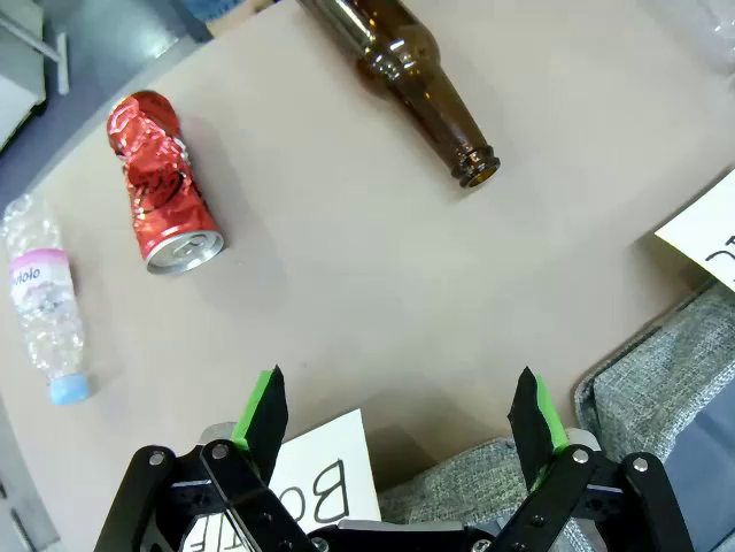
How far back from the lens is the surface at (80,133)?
~139.2 centimetres.
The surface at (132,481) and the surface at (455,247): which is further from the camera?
The surface at (455,247).
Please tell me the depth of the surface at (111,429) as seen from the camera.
~26.6 centimetres.
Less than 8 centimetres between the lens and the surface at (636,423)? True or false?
False.
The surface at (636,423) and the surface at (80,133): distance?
~194.8 centimetres.
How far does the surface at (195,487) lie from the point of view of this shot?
~9.2 centimetres.
